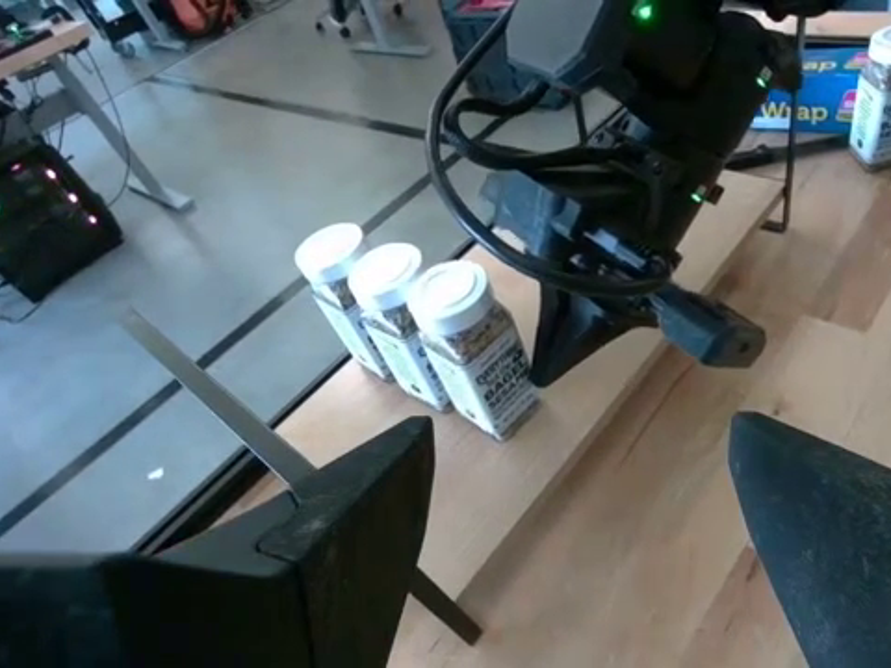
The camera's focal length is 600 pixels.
(1) how far ahead of the gripper tips is the white-lidded jar near (387,269) along its axis
Answer in mm. Use a full sentence.
Solution: To be level with the white-lidded jar near (387,269), the gripper must still advance 233 millimeters.
(2) how far ahead of the gripper tips is the white-capped jar near (464,321) along its axis
Answer in mm. Use a full sentence.
Solution: Along the gripper's pointing direction, the white-capped jar near (464,321) lies ahead of the fingertips by 190 millimeters.
(3) Could you tell me how far to the left or right the white-capped jar near (464,321) is from the fingers, in mm? Use a full sentence.
Solution: To be in line with the white-capped jar near (464,321), the fingertips should slide 38 millimeters to the left.
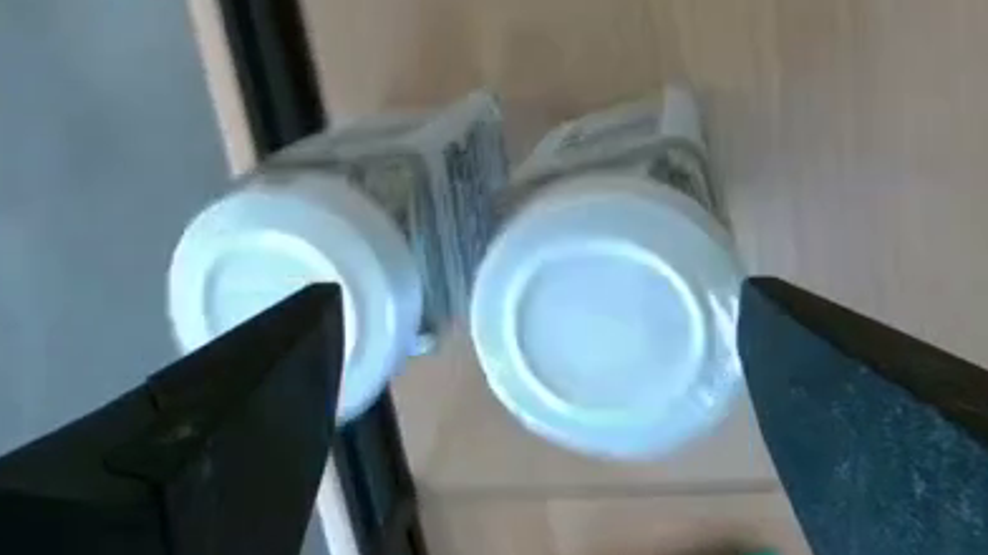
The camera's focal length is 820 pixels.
(4) how far ahead of the gripper tips is the white-lidded jar near (608,276) along its axis
Answer in mm. Use a full sentence.
Solution: To be level with the white-lidded jar near (608,276), the gripper must still advance 17 millimeters.
(5) Could you tell me how far to the left or right the white-lidded jar near (608,276) is from the fingers, in mm? Use a full sentence.
Solution: To be in line with the white-lidded jar near (608,276), the fingertips should slide 11 millimeters to the right.
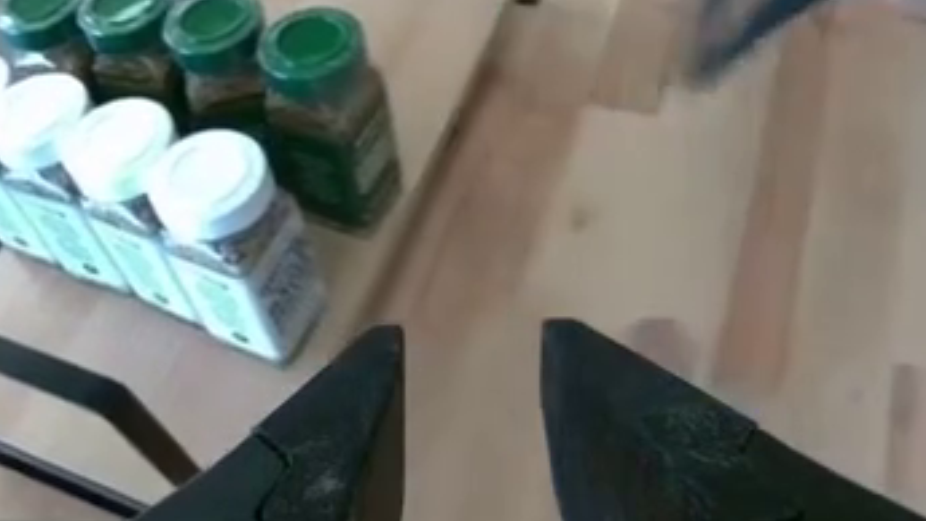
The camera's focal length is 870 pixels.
(6) how far ahead of the gripper tips is the green-capped jar near (124,6) along its axis
Answer in mm. Use a full sentence.
Solution: To be level with the green-capped jar near (124,6), the gripper must still advance 303 millimeters.
(7) Could you tell me how far to the left or right the green-capped jar near (124,6) is from the fingers, in mm? Use a full sentence.
Solution: To be in line with the green-capped jar near (124,6), the fingertips should slide 129 millimeters to the left.
